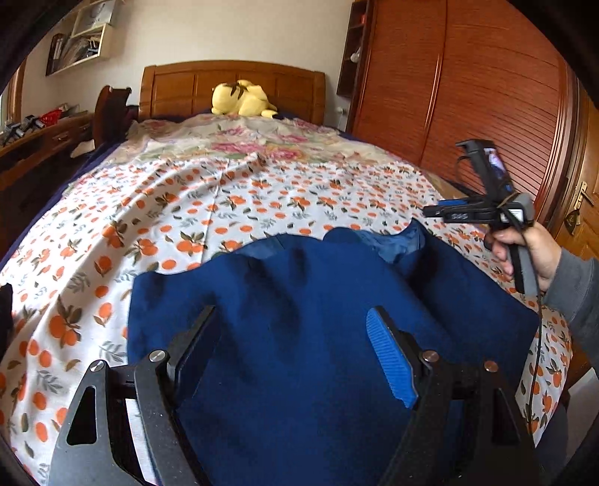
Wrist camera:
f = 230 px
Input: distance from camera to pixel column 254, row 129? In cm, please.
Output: 116.6
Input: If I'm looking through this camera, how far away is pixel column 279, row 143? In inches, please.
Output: 37.0
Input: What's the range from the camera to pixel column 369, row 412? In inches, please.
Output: 5.3
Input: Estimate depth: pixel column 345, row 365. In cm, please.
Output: 18.0
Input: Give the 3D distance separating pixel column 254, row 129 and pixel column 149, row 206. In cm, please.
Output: 100.8
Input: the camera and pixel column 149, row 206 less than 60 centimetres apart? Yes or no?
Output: Yes
